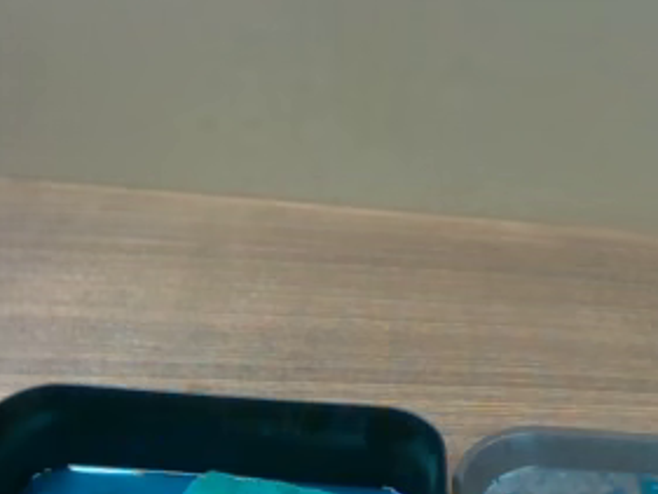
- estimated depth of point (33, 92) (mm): 608
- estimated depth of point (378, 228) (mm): 593
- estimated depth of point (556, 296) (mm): 509
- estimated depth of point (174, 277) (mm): 511
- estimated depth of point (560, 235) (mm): 597
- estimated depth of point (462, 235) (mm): 587
